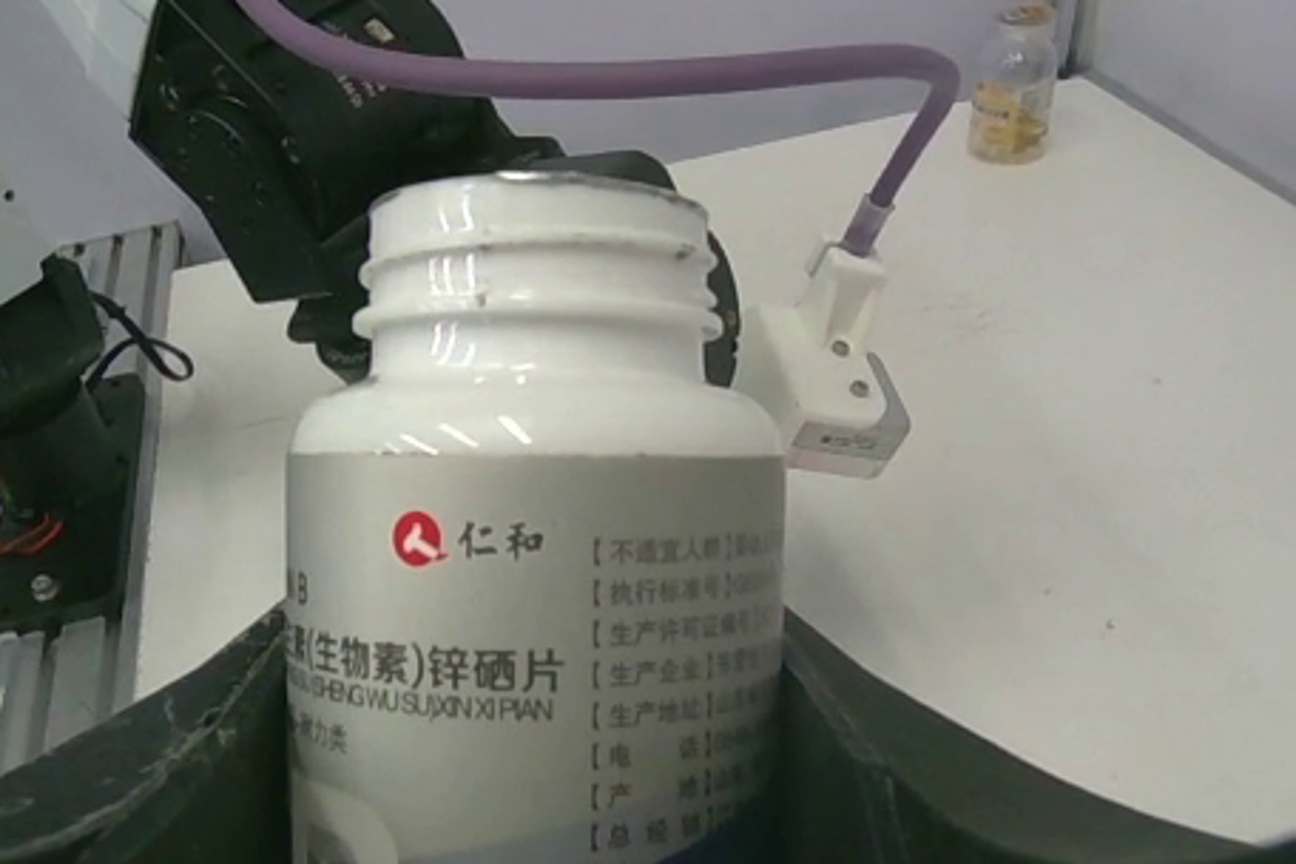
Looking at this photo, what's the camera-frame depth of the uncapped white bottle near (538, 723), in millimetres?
91 mm, roughly.
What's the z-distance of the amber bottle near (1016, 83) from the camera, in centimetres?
Around 73 cm.
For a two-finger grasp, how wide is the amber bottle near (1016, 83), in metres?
The amber bottle near (1016, 83): about 0.05 m.
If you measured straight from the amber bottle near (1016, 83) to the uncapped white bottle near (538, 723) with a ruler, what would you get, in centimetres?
Around 77 cm.
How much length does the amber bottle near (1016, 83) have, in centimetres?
About 10 cm.
